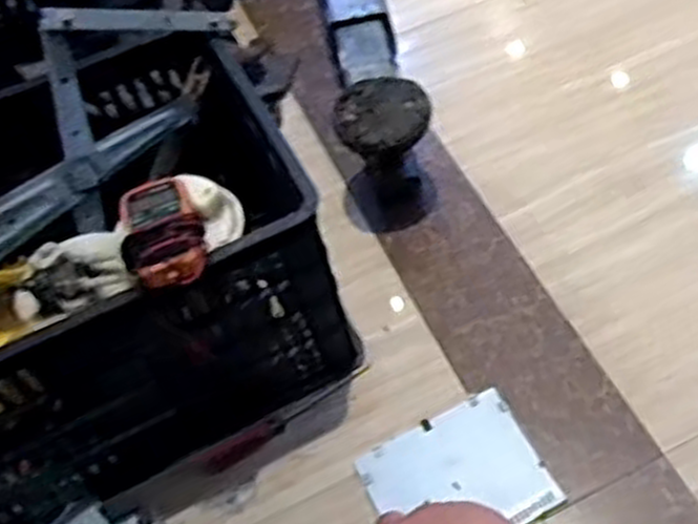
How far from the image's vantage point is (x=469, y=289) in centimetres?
104.5

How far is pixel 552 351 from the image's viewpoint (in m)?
0.965

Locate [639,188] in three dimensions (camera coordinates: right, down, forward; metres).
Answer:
(0.391, -0.099, 1.091)

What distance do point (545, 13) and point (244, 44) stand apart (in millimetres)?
510

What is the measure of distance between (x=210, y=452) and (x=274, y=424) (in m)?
0.074

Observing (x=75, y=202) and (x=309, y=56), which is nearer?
(x=75, y=202)

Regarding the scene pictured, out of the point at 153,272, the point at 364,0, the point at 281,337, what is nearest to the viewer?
the point at 153,272

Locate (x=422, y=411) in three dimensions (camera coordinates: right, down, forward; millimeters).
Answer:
(85, 171, 961)

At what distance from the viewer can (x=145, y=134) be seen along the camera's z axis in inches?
39.33

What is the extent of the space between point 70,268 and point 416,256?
1.362 feet

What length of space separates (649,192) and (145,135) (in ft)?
2.084

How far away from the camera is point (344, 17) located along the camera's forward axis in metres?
1.258

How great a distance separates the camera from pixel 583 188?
1.115m

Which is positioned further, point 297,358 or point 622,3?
point 622,3

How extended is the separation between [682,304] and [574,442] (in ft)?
0.789

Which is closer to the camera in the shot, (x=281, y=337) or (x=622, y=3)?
(x=281, y=337)

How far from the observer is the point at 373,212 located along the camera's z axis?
116.2cm

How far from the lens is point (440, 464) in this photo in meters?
0.907

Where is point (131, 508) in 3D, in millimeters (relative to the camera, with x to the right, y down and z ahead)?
(-221, 257, 919)

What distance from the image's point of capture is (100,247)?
0.907 metres

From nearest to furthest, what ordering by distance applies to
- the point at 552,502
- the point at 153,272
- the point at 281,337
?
1. the point at 153,272
2. the point at 552,502
3. the point at 281,337

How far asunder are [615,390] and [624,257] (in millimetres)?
194

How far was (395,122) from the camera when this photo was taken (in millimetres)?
1056
